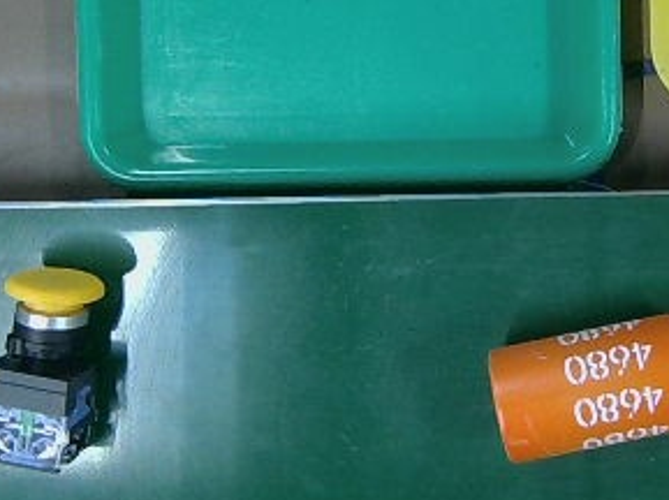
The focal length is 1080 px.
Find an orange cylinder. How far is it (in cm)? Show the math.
Position in the image: (621, 383)
Edges: (585, 331), (608, 445)
Apparent span = √((608 - 585)² + (445 - 331)²) = 116 px
Physical span ≈ 4.6 cm
Distance = focal length × physical span / apparent span = 1080 × 4.6 / 116 = 42.8 cm
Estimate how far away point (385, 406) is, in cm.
45.9
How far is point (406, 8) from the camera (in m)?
0.519
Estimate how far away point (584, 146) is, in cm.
49.8
